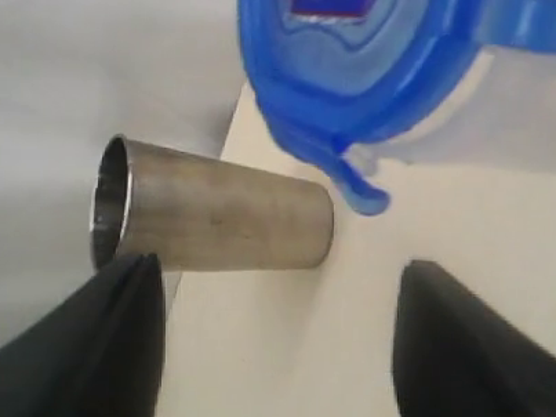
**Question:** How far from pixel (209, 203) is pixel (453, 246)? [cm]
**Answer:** ~14.5 cm

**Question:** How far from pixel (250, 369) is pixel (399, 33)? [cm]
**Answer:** ~48.3 cm

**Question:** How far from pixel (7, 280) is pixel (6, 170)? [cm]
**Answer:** ~11.5 cm

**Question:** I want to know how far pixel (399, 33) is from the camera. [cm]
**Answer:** ~10.9 cm

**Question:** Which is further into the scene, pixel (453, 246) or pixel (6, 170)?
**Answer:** Pixel (6, 170)

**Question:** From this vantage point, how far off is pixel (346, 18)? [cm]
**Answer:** ~12.3 cm

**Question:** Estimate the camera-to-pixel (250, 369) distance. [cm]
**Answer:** ~56.4 cm

